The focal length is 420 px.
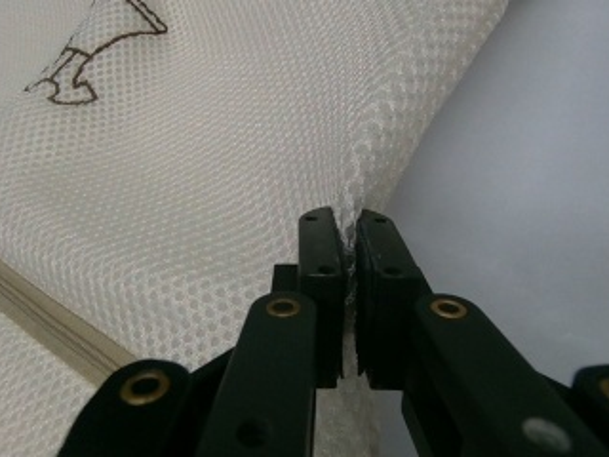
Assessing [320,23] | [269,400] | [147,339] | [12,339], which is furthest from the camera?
[320,23]

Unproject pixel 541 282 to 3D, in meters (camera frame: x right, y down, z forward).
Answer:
(0.068, 0.015, 0.117)

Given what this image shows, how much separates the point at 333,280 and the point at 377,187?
0.135 ft

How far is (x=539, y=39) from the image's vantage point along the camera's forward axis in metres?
0.162

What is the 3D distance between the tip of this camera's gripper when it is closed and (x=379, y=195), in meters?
0.019

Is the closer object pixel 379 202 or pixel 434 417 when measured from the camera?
pixel 434 417

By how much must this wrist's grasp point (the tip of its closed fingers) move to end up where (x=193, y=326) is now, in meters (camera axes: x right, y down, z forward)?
(-0.042, 0.023, 0.010)

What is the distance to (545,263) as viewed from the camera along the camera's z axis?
11.9cm

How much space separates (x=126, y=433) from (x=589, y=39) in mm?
194

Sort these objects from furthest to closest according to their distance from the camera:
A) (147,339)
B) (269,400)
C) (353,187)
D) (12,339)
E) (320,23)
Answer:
(320,23)
(12,339)
(147,339)
(353,187)
(269,400)

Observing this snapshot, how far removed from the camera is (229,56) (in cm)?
19.2

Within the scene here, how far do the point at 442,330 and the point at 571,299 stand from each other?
72 millimetres

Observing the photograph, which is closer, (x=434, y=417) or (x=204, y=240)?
(x=434, y=417)

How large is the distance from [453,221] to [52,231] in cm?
15.7

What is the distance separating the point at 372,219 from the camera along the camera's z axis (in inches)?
3.84

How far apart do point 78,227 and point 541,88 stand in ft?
0.615

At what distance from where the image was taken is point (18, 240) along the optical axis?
0.568ft

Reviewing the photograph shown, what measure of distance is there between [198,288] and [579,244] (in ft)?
0.379

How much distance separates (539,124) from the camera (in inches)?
5.61

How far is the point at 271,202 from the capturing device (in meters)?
0.156

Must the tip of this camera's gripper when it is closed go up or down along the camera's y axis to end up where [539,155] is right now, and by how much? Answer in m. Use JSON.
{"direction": "up", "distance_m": 0.031}

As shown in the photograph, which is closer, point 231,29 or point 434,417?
point 434,417

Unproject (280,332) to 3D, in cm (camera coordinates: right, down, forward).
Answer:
(-0.4, 1.6, 6.6)

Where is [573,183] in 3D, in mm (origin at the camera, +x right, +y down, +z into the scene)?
(85, -14, 129)

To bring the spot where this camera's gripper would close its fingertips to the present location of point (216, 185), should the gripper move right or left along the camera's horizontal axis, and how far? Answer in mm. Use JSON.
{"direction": "left", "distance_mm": 45}

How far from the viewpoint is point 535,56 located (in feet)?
0.517

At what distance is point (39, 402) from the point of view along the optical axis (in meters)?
0.132
